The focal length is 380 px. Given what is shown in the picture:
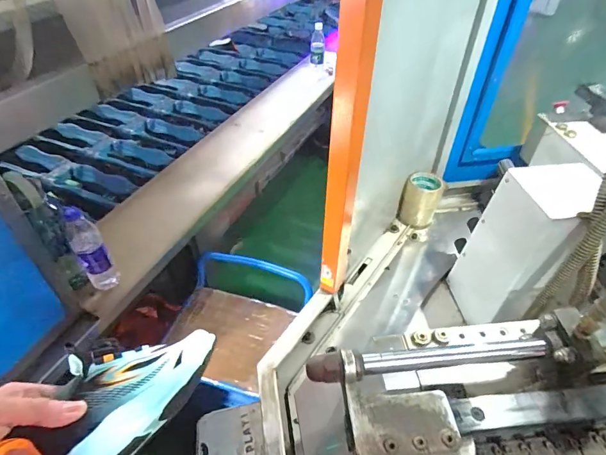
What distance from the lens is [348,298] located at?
0.872 metres

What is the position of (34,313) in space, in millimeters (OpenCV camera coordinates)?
(-527, 169, 756)

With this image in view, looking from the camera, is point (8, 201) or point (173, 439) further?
point (173, 439)

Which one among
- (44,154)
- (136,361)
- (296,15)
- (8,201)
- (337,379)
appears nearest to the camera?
(136,361)

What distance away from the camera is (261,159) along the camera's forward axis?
4.403 ft

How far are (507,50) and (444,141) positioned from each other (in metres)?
0.233

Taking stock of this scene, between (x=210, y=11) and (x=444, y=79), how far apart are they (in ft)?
2.545

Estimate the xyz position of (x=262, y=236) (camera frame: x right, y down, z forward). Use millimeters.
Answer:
(-206, 44, 1952)

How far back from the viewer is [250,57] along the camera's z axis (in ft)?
6.670

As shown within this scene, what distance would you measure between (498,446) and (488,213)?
0.421m

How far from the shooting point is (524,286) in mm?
674

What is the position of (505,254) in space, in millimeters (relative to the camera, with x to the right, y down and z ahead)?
(390, 52, 740)

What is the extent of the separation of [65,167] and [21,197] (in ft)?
2.448

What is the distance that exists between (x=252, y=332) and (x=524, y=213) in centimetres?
75.3

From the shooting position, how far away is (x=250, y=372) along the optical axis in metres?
1.014

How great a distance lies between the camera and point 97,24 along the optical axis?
1060 mm

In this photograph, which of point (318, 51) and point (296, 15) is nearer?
point (318, 51)

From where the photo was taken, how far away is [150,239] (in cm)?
108.0

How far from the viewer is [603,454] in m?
0.432

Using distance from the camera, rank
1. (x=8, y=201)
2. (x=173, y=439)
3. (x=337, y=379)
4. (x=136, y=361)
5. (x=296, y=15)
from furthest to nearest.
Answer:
(x=296, y=15) → (x=173, y=439) → (x=8, y=201) → (x=337, y=379) → (x=136, y=361)

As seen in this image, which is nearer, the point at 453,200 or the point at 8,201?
the point at 8,201

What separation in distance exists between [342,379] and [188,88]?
1.704 m

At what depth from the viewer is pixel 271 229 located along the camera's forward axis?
78.54 inches
